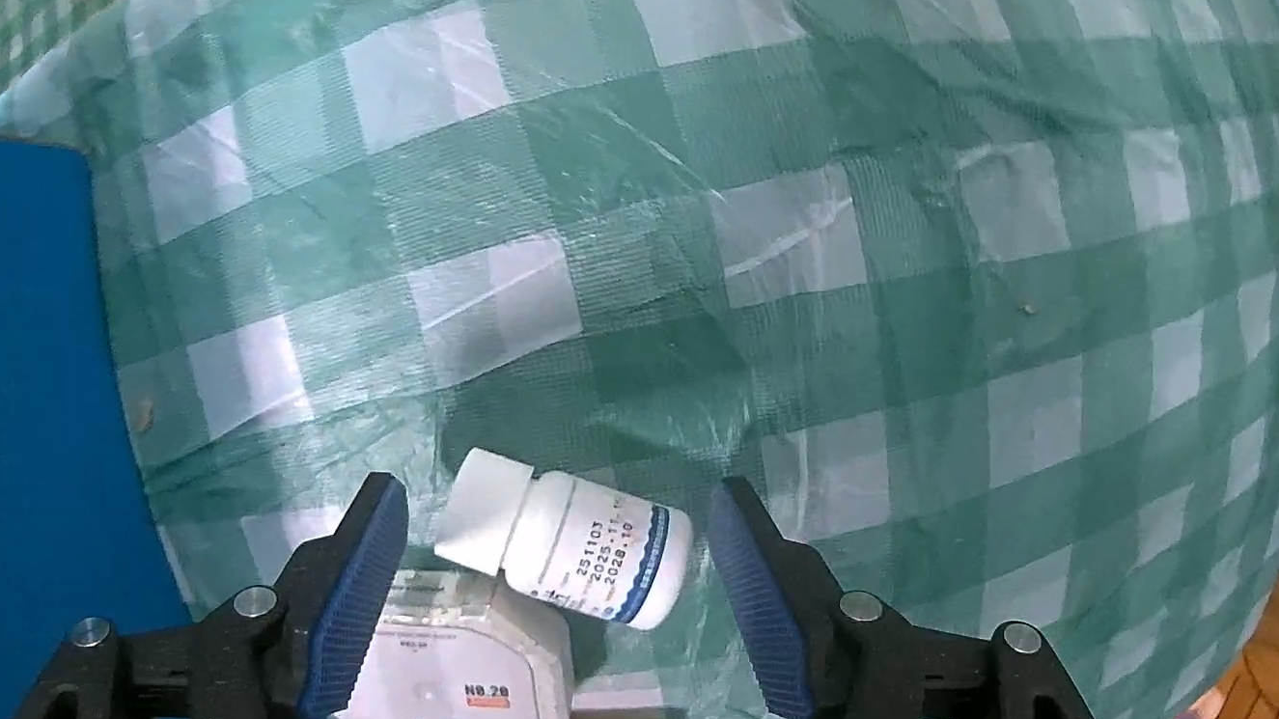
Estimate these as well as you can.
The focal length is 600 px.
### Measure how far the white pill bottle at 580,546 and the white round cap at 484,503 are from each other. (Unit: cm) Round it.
roughly 2 cm

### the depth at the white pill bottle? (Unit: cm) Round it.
roughly 11 cm

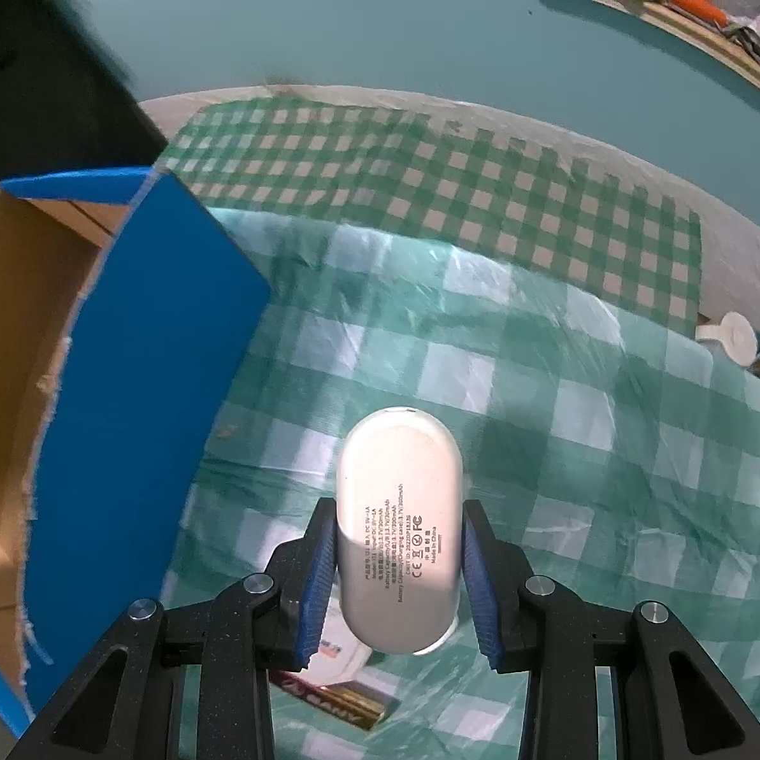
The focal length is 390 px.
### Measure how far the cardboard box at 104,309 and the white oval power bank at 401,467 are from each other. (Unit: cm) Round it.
roughly 11 cm

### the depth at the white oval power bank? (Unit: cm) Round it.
roughly 10 cm

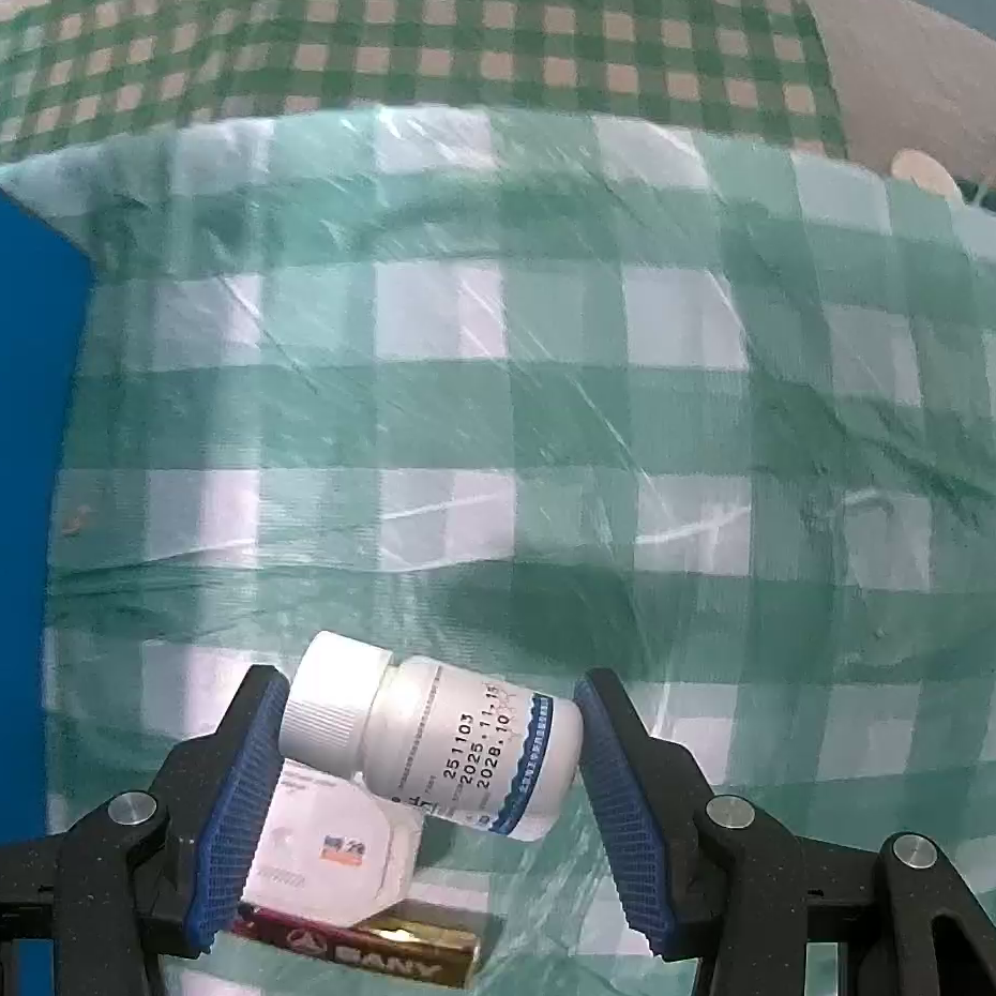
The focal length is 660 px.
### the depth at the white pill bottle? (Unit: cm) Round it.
roughly 11 cm

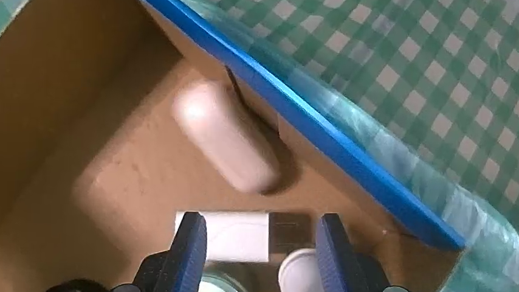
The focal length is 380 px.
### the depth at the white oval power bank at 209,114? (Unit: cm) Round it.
roughly 21 cm

